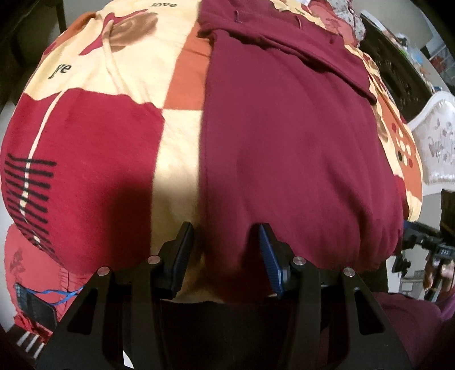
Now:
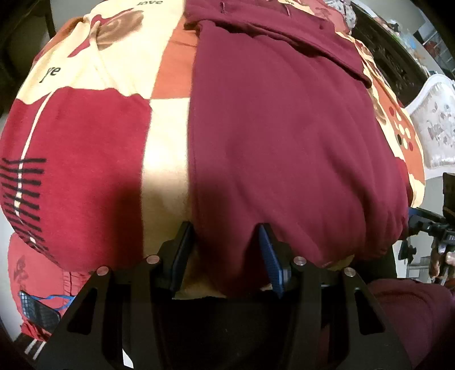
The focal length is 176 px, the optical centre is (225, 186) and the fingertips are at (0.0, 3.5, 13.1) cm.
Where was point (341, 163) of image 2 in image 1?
[341, 180]
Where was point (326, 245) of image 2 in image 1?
[321, 258]
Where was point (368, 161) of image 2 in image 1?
[366, 179]
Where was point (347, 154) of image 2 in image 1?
[347, 171]
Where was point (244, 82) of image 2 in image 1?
[255, 98]
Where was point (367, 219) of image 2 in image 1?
[362, 236]
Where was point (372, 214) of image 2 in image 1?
[367, 231]
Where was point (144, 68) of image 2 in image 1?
[158, 76]
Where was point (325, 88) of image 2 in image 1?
[331, 106]
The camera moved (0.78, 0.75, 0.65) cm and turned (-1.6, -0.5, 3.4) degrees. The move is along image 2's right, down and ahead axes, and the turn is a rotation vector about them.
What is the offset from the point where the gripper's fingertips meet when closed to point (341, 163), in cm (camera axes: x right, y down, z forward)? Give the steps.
In image 1: (341, 180)
Lens distortion: too large to triangulate
Estimated depth ≈ 15.4 cm
Right of the camera ≈ 12.2 cm
Down from the camera ≈ -2.4 cm
Offset = (right, down, depth) − fingertips = (12.2, -2.4, 15.4) − (0.0, 3.5, 13.1) = (12.2, -5.9, 2.3) cm
Is that point where the fingertips would close? no
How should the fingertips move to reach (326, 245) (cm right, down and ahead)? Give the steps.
In image 1: (321, 258)
Lens distortion: too large to triangulate
Estimated depth ≈ 14.1 cm
Right of the camera ≈ 9.6 cm
Down from the camera ≈ 5.6 cm
Offset = (right, down, depth) − fingertips = (9.6, 5.6, 14.1) − (0.0, 3.5, 13.1) = (9.6, 2.1, 1.0) cm
Is that point where the fingertips would close? no
